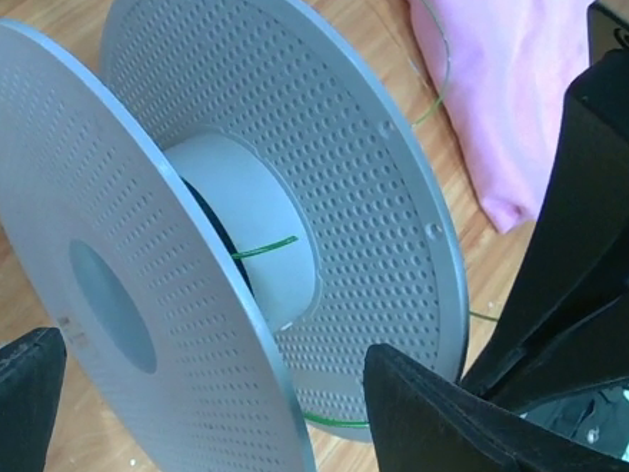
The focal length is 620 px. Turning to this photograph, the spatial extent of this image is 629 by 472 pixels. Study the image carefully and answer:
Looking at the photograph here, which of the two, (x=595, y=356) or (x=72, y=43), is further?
(x=72, y=43)

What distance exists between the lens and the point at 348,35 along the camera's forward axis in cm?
43.0

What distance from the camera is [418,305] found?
18.6 centimetres

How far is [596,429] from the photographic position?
1.611ft

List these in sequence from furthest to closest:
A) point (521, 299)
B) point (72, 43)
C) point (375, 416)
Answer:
point (72, 43)
point (521, 299)
point (375, 416)

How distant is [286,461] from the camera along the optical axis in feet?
0.51

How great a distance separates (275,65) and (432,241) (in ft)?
0.22

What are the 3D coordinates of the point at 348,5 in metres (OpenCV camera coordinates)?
(0.020, -0.155, 0.434)

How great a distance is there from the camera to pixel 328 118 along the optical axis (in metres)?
0.18

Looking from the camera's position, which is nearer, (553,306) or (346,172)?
(553,306)

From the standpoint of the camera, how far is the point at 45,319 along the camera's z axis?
0.29m

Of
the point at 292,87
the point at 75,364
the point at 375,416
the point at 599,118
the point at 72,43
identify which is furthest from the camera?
the point at 72,43

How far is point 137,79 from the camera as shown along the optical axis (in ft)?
0.77

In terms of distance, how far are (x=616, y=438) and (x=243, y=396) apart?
0.45 metres

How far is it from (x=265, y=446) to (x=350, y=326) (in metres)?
0.06

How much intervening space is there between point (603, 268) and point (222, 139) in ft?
0.41

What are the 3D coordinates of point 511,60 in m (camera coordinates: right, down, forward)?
(0.135, -0.122, 0.468)

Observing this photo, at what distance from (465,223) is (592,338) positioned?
32.0 cm

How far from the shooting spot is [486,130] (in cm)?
44.8

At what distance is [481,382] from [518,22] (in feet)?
1.22

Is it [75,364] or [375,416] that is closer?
[375,416]

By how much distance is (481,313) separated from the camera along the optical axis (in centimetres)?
45.4

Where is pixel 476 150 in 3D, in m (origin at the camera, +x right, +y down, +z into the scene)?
(0.109, -0.058, 0.452)
